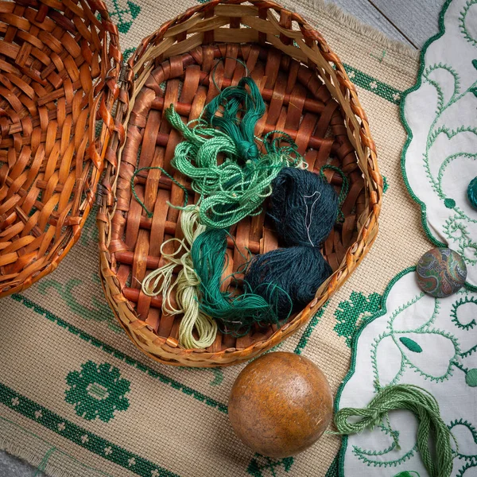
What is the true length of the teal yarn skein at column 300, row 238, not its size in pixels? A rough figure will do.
approx. 10 cm

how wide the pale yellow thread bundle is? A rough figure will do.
approx. 4 cm

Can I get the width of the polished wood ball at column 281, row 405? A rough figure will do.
approx. 7 cm

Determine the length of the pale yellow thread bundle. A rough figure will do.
approx. 10 cm

